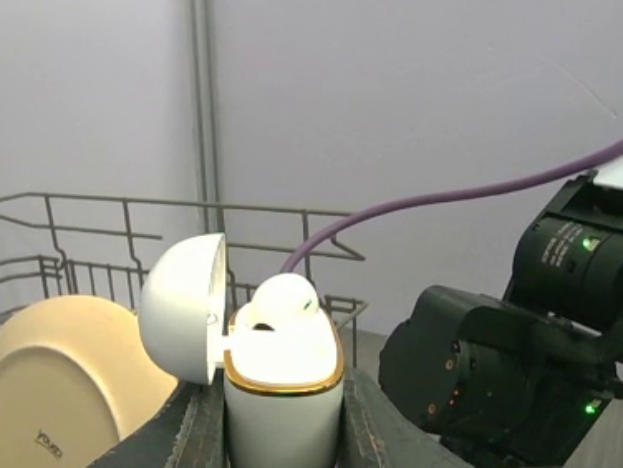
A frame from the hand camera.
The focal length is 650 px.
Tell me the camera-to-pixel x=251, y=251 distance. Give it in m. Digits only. 1.050
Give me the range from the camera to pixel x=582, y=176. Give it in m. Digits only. 0.360
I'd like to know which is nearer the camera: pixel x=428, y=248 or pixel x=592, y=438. pixel x=592, y=438
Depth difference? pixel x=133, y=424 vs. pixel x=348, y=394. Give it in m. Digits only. 0.246
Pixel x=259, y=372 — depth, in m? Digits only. 0.113
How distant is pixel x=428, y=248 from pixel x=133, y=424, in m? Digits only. 0.604
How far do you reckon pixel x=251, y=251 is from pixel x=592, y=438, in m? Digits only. 0.585
